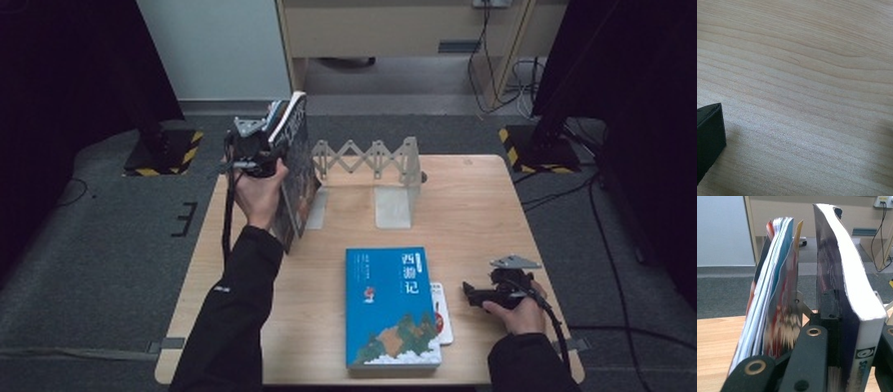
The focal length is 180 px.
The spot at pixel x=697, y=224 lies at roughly one hundred thirty-four centimetres from the camera.
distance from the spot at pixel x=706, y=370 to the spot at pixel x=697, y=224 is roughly one hundred twenty-seven centimetres
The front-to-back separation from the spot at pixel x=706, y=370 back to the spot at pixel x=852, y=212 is ninety-six centimetres.
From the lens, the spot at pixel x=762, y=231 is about one hundred forty centimetres away.
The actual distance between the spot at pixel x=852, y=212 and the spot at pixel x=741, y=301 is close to one hundred seven centimetres.
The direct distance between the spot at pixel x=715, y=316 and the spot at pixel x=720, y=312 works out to four centimetres.
